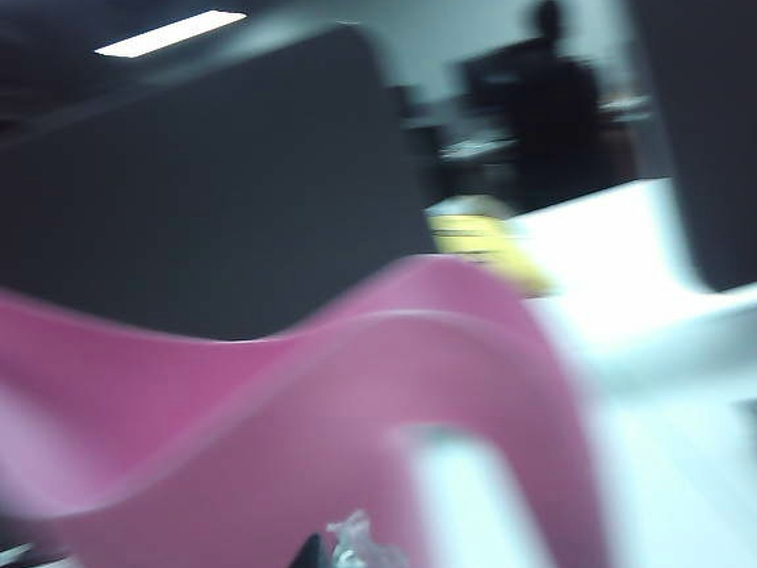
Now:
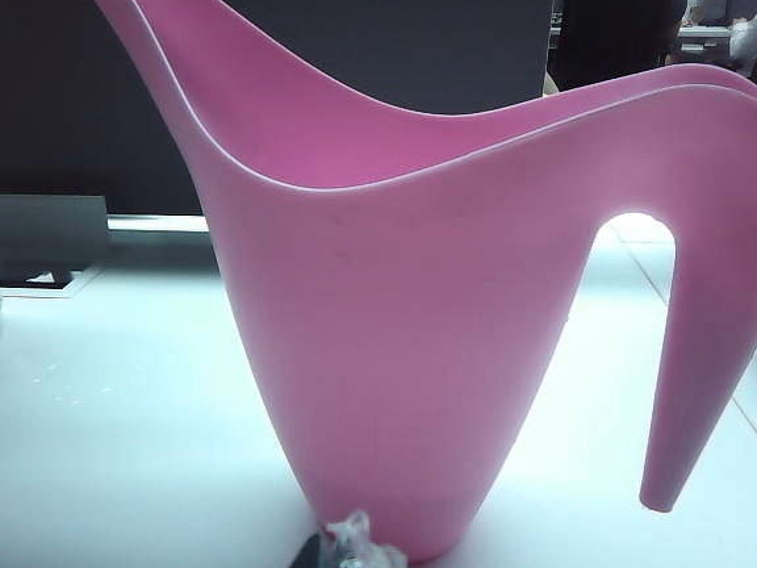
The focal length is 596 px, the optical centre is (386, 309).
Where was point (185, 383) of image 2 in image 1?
out of view
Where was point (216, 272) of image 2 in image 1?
hidden
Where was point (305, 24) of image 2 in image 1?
[217, 244]
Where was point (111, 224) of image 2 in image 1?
hidden
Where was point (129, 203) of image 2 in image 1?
hidden
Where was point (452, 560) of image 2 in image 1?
out of view
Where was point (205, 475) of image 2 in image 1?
out of view
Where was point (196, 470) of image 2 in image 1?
out of view
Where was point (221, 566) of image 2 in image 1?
out of view
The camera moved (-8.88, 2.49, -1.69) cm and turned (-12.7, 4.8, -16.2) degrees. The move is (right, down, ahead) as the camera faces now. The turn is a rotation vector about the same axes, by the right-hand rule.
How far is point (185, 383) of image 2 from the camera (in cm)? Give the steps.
Match in image 1: out of view, so can't triangulate
Estimated depth ≈ 39.9 cm
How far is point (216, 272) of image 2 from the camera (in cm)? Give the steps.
Match in image 1: hidden, so can't triangulate
Estimated depth ≈ 55.4 cm
